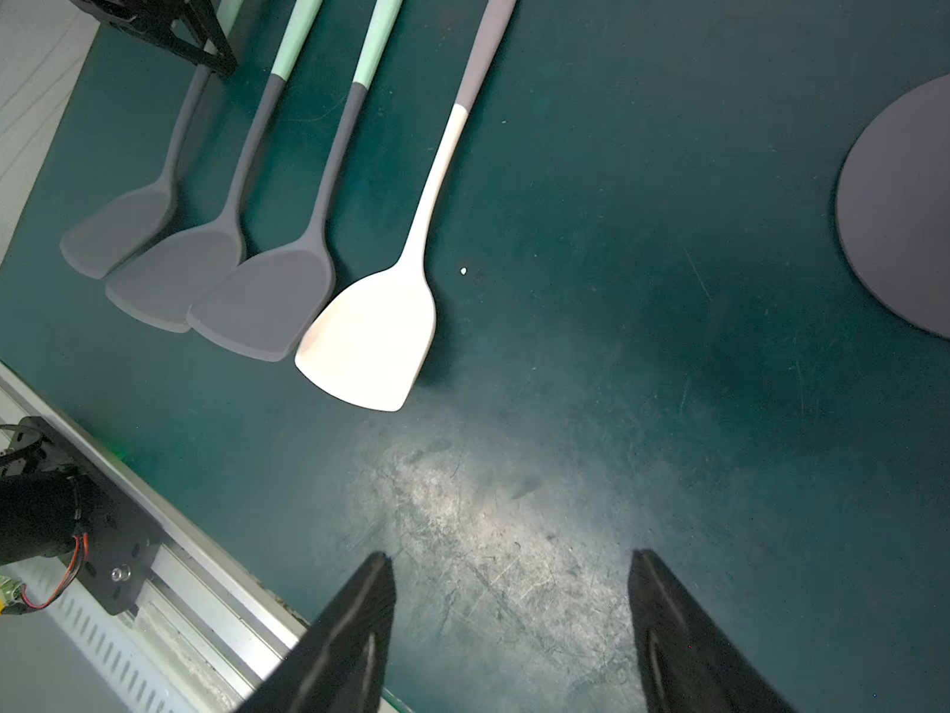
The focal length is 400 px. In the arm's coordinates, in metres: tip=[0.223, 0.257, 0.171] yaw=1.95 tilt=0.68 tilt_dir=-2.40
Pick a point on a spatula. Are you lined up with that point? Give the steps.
Spatula: at (363, 347)
Where the gripper would land if lowered straight down: (578, 480)
Gap right in the picture ≈ -0.140 m
Gap up in the picture ≈ 0.077 m
Picture right, in the arm's axes = (cos(yaw), sin(yaw)) = (cos(1.95), sin(1.95)) = (-0.370, 0.929)
Picture up, in the arm's axes = (-sin(yaw), cos(yaw)) = (-0.929, -0.370)
Move = gap right × picture right + gap up × picture up = -0.140 × (-0.370, 0.929) + 0.077 × (-0.929, -0.370) = (-0.020, -0.159) m
New position = tip + move = (0.223, 0.257) + (-0.020, -0.159) = (0.203, 0.098) m
Length of the move = √((-0.020)² + (-0.159)²) = 0.160 m
Lined up (within 0.02 m)? 0.160 ≥ 0.02, so no
